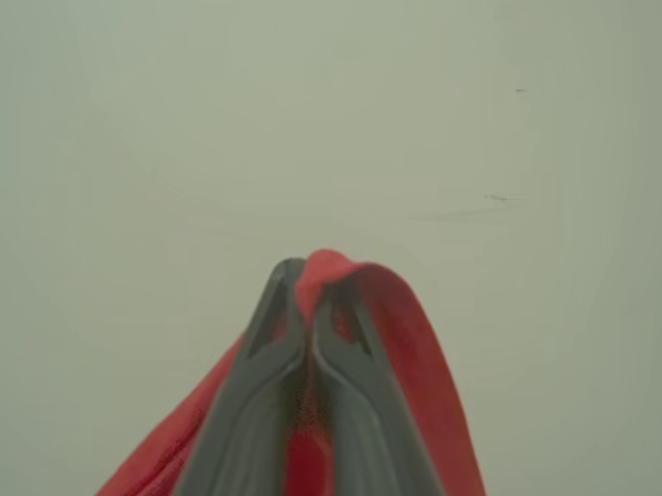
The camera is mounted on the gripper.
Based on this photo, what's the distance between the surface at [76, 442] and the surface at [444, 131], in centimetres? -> Just about 48.1 centimetres.
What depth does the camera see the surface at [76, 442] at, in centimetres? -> 55.0 centimetres or so.
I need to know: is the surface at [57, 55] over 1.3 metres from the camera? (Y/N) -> N
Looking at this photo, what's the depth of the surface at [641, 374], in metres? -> 0.480 metres, roughly.
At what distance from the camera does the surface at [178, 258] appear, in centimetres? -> The camera is 55.8 centimetres from the surface at [178, 258].
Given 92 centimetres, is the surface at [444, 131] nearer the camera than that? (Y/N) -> Y
